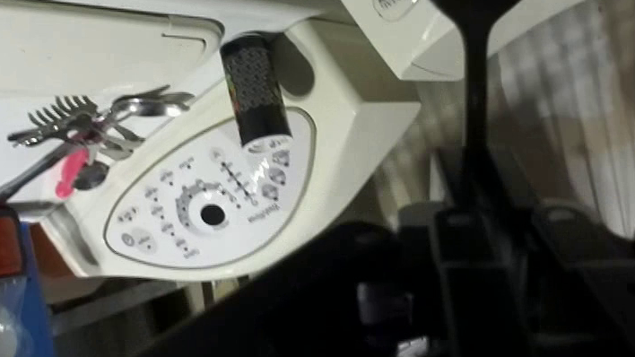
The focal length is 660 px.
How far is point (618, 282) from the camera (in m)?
0.099
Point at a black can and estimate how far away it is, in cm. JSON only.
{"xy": [248, 59], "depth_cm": 53.0}
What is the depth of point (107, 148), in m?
0.652
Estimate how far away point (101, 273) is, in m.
0.804
